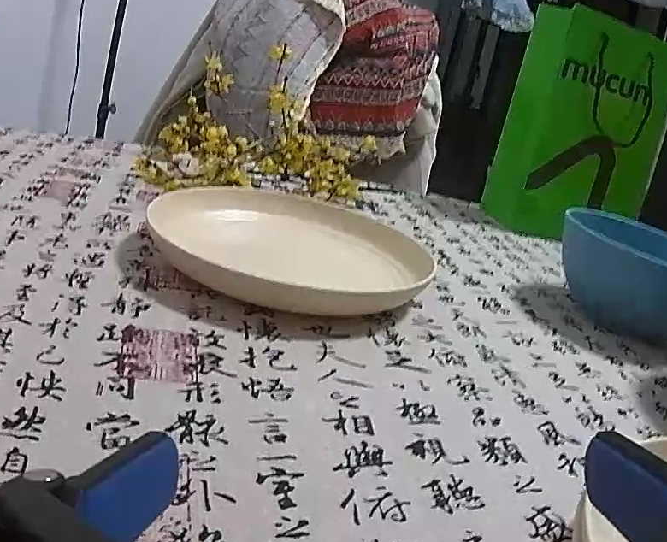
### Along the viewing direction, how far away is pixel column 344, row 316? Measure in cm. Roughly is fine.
Maybe 40cm.

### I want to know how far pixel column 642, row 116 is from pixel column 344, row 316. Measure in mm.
Looks like 530mm.

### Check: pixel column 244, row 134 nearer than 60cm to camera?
Nope.

